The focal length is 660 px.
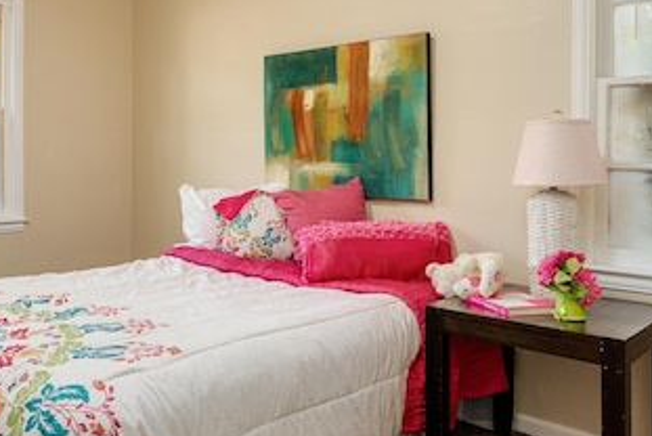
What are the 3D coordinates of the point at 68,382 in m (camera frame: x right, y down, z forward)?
(-0.60, 0.38, 1.49)

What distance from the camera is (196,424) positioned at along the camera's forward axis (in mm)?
1621

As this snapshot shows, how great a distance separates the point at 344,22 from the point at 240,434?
2.24 m

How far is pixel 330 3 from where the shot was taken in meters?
3.37

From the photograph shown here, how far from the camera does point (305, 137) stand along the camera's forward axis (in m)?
3.47

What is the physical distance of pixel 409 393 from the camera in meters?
2.42

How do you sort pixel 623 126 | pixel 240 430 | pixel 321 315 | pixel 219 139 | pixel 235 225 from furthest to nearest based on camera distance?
1. pixel 219 139
2. pixel 235 225
3. pixel 623 126
4. pixel 321 315
5. pixel 240 430

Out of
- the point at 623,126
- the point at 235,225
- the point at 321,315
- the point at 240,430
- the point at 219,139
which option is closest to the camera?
the point at 240,430

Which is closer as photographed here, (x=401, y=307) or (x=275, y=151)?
(x=401, y=307)

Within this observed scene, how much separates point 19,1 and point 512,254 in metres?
3.15

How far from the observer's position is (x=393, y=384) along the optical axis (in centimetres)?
232

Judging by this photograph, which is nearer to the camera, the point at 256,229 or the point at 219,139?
the point at 256,229

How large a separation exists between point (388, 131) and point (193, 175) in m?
1.52

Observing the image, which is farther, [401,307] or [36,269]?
[36,269]

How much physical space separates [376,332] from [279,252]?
90 cm

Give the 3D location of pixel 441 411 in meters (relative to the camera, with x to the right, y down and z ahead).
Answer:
(0.37, 0.65, 2.35)

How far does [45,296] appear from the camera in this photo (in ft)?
7.39

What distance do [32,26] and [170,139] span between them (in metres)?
1.13

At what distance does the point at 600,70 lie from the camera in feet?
8.73

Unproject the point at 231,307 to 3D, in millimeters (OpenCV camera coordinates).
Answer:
(-330, 300, 2247)

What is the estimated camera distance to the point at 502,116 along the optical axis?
286cm

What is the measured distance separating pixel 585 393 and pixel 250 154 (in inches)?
81.2

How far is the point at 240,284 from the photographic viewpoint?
8.70 feet
